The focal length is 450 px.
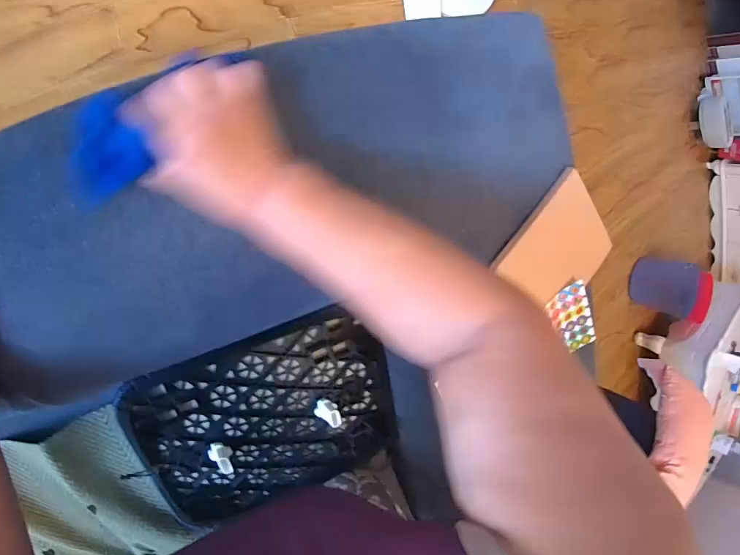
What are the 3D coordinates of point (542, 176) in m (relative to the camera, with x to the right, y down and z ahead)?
(0.210, -0.117, 0.504)

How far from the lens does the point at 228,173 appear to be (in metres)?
0.31

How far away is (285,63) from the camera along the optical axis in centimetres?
35.9

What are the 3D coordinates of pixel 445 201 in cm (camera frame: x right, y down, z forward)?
(7.8, -7.6, 44.7)

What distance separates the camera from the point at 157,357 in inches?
15.34

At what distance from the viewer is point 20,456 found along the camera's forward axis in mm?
450

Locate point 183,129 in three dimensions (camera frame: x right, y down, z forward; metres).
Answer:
(-0.131, -0.103, 0.284)

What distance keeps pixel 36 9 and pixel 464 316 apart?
1.07m

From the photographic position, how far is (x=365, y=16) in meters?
1.02

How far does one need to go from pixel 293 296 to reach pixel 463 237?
184mm

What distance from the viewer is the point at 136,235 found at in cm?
32.3

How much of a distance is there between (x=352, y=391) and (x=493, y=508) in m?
0.48

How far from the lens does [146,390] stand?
0.50 metres

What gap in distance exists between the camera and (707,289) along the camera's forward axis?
1866mm

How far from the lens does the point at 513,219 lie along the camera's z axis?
0.49m
